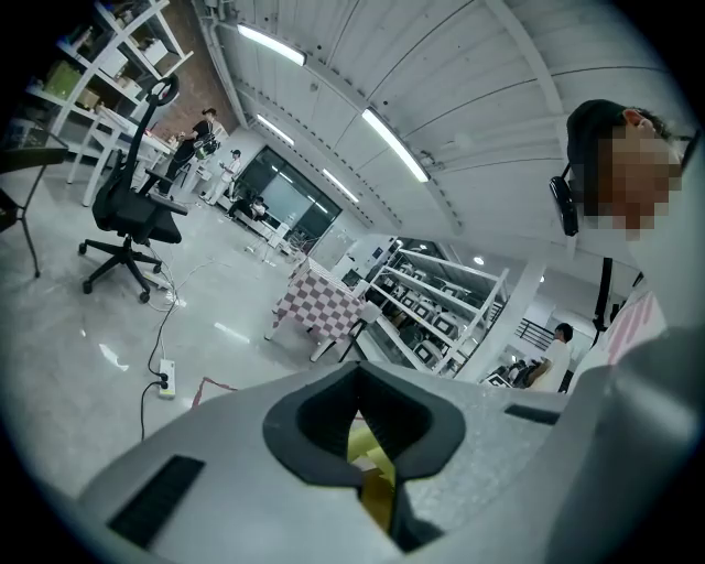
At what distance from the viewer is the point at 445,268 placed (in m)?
2.37

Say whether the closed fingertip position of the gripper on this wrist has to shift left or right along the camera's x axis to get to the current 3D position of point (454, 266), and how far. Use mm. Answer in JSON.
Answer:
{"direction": "right", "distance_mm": 1384}

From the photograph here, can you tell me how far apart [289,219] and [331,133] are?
2.90 meters

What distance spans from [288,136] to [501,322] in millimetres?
5740

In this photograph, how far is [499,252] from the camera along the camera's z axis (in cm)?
224.4

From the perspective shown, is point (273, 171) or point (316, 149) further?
point (273, 171)

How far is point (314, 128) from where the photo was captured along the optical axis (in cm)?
298.0

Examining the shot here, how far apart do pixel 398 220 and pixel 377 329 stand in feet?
10.51

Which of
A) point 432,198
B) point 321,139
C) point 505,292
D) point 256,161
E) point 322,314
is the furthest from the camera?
point 256,161

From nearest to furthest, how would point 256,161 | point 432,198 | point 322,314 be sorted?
point 322,314, point 432,198, point 256,161

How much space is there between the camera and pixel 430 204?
3056 millimetres

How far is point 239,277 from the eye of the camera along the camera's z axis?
79.73 inches

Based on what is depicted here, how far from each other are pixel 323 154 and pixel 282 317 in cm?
402.9

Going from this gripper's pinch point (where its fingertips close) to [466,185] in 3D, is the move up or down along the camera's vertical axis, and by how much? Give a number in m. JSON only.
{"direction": "up", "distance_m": 1.481}

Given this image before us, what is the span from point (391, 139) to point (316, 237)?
397.8 centimetres

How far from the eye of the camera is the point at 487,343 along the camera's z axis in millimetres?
1650

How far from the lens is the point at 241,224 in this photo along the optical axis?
4659mm

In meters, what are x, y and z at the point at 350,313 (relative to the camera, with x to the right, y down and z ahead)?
(-0.030, 0.310, 1.561)

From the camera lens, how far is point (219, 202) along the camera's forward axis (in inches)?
164.27

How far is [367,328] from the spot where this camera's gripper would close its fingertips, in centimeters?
368.3

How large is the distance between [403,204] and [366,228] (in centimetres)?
171.7

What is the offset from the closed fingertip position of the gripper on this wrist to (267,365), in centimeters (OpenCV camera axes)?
(-70.2, 62.2, 105.2)

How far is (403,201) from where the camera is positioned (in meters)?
3.65

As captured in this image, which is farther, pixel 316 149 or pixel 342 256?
pixel 342 256

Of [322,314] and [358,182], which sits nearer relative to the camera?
[322,314]

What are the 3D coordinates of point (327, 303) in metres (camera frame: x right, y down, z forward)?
(-0.236, 0.204, 1.475)

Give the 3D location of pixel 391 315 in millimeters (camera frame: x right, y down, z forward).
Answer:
(1260, 1170, 5449)
